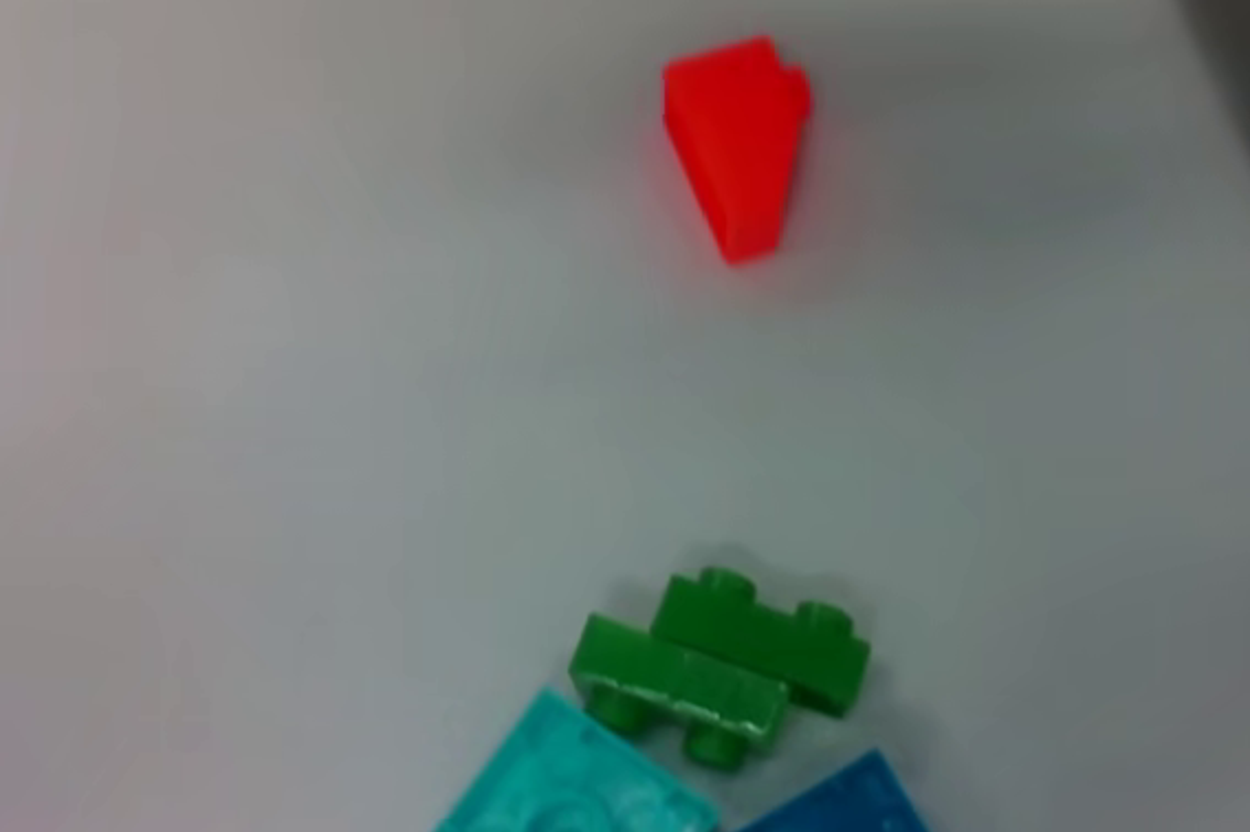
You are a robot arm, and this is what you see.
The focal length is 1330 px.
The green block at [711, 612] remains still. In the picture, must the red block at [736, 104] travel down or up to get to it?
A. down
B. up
A
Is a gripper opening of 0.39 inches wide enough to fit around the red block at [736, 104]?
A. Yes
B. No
B
